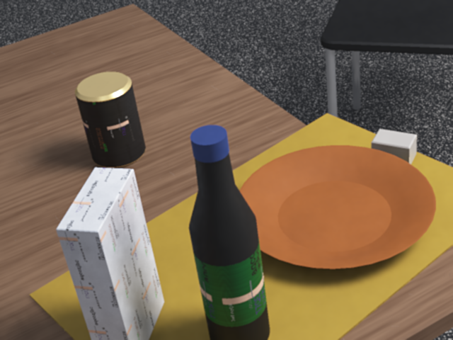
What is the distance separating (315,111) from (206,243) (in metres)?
2.16

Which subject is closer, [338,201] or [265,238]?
[265,238]

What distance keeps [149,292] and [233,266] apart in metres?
0.13

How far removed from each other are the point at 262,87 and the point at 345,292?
7.292 feet

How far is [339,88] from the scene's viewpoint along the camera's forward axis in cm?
287.6

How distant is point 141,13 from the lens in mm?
1432

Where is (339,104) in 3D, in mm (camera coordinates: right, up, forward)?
(413, 239, 2779)

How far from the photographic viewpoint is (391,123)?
103.71 inches

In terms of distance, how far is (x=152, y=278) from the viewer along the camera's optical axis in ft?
2.48

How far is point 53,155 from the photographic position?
1060 millimetres

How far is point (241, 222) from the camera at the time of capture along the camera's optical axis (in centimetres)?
64.4

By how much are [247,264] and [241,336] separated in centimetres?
8.5

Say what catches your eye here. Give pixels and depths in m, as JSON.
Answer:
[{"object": "box", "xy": [112, 257], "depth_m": 0.656}, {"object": "can", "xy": [110, 119], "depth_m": 0.967}]

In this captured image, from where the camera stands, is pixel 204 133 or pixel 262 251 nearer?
pixel 204 133

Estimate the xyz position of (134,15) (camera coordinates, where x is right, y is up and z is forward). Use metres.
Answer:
(-0.172, 0.289, 1.428)

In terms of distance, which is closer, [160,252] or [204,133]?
[204,133]

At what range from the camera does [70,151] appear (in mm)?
1064

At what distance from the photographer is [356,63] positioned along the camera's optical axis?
262.9 cm
